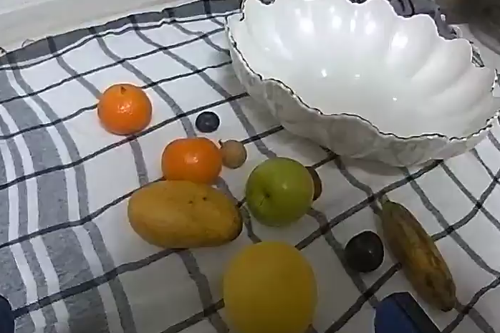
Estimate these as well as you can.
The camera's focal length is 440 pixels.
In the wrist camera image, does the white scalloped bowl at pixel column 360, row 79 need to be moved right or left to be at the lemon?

Left.

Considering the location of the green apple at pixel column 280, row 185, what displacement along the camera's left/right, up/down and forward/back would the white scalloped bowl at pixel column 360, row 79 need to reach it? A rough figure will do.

Left by 13 cm, down by 11 cm, back by 17 cm.

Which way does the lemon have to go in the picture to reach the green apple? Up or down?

Up.

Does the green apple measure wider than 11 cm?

No.

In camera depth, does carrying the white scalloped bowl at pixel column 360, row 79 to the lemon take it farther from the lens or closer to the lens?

Closer.

